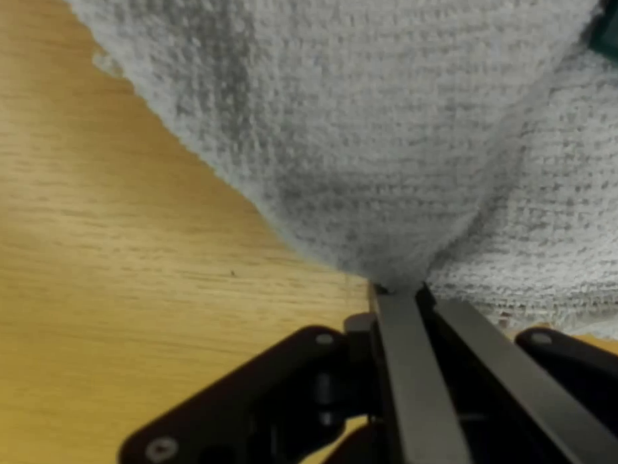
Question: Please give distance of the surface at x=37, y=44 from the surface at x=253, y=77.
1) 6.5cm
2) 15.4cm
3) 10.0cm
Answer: 1)

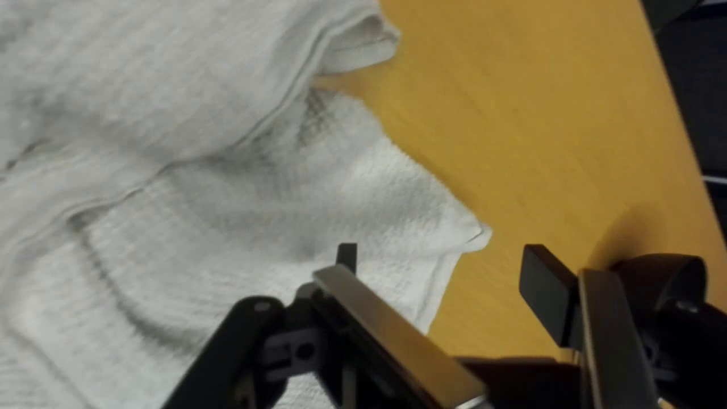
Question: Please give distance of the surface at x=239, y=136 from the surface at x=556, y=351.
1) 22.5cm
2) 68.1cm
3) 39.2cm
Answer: 3)

